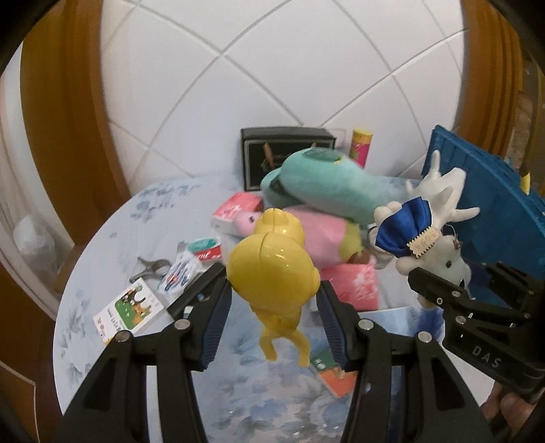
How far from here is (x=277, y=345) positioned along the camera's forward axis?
31.0 centimetres

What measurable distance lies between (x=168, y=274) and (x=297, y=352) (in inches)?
11.31

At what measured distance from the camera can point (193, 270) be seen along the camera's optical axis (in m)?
0.38

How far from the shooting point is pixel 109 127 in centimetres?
53.5

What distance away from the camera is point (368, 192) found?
30.5 cm

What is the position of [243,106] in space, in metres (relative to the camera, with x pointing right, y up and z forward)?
(-0.093, 0.396, 0.592)

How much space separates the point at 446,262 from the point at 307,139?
522 millimetres

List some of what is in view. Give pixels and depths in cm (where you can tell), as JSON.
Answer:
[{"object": "blue container", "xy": [494, 211]}, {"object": "yellow duck-shaped tongs toy", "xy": [273, 269], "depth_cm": 9.4}, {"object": "pink plush", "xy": [320, 239], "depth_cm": 31.7}, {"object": "pink pack", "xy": [354, 283], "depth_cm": 32.3}, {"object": "teal plush", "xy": [327, 191], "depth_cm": 30.2}, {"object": "black box", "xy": [283, 150], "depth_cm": 56.7}]

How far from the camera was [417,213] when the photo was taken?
0.476ft

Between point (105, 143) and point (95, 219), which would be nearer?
point (105, 143)

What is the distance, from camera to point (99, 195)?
585mm

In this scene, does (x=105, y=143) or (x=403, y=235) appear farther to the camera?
(x=105, y=143)

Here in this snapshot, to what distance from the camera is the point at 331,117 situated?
0.64 metres

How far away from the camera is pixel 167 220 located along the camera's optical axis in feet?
1.78

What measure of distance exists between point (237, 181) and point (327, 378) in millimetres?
622

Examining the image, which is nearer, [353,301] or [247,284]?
[247,284]

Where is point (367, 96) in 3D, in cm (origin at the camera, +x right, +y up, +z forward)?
(33.8, 47.0, 58.6)

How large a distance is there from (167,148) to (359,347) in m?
0.79
